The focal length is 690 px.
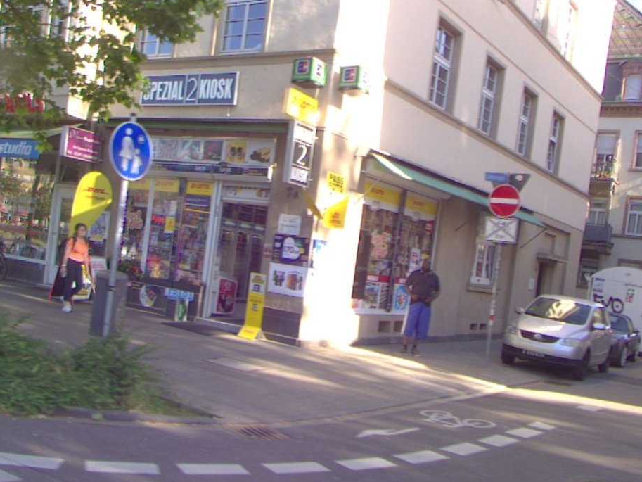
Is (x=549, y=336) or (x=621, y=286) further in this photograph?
(x=621, y=286)

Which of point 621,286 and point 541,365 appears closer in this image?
point 541,365

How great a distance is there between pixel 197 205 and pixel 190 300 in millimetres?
1804

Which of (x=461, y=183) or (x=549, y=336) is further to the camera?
(x=461, y=183)

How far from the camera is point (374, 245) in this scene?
1414 cm

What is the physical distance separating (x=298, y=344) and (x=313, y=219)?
2.08 m

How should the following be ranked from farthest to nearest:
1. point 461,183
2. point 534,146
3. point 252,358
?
1. point 534,146
2. point 461,183
3. point 252,358

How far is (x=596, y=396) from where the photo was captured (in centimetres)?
1162

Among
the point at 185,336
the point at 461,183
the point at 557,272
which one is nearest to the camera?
the point at 185,336

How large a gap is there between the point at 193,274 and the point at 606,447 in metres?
8.78

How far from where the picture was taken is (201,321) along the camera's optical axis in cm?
1308

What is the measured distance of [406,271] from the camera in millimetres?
15412

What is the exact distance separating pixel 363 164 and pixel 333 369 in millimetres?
4245

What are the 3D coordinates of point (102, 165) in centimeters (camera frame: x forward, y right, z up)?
(1489, -470, 157)

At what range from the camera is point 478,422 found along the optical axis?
26.3 feet

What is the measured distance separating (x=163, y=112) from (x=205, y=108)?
1.11 m

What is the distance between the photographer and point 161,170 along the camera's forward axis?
13939 millimetres

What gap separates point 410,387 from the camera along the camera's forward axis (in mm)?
9925

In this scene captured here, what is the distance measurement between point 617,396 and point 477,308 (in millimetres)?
6673

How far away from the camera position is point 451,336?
16.9 m

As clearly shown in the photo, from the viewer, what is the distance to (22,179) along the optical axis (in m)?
16.7

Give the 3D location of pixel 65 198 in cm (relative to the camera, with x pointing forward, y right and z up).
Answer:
(1582, -588, 95)

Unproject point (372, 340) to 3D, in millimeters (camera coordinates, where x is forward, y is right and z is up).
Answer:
(13769, 1013, -1908)
